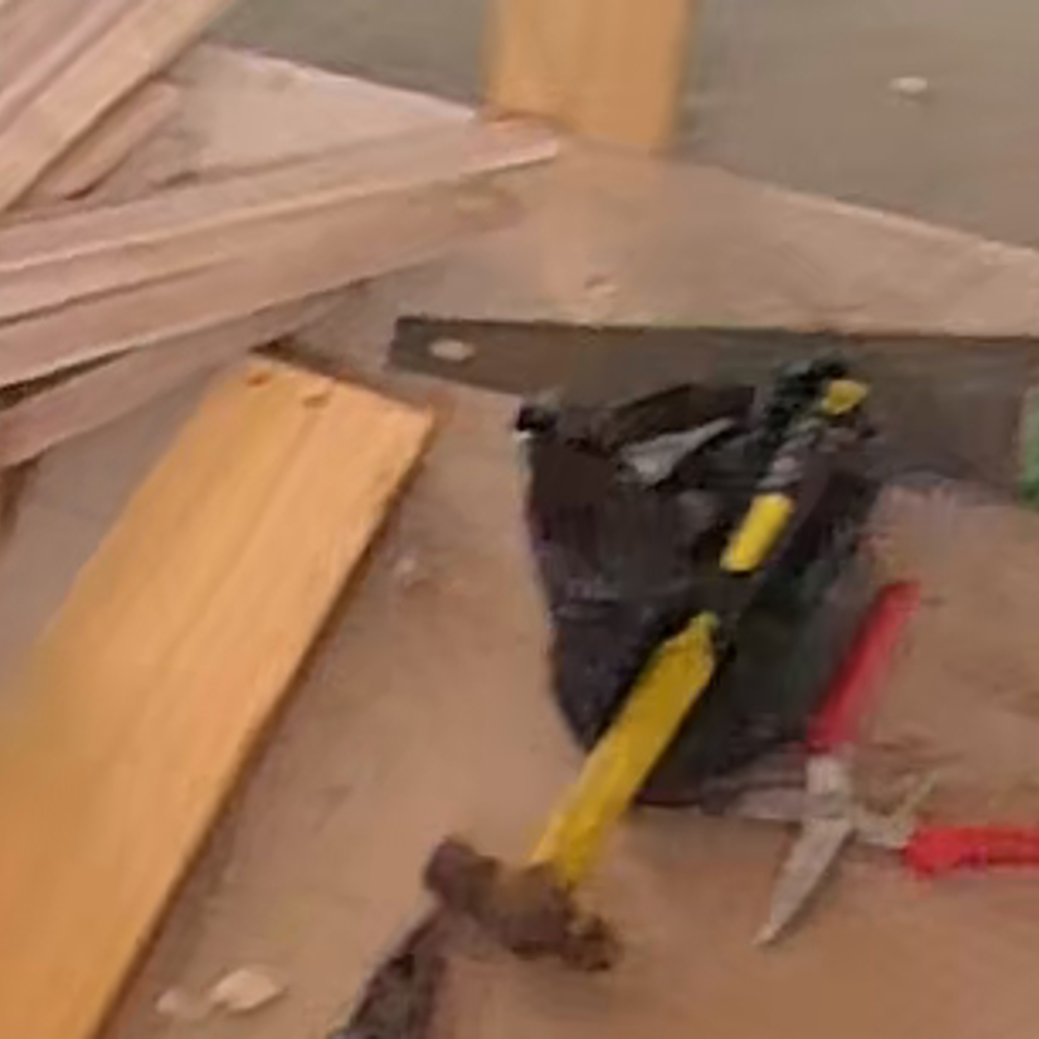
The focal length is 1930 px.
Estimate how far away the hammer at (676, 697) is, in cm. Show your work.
Opposite edges: (810, 363), (541, 954)
Actual span across the view ~ 26.6 cm
Span in the image = sqrt((810 - 541)**2 + (954 - 363)**2) = 649 px
Depth = focal length * actual span / span in the image = 1930 * 26.6 / 649 = 79.1 cm
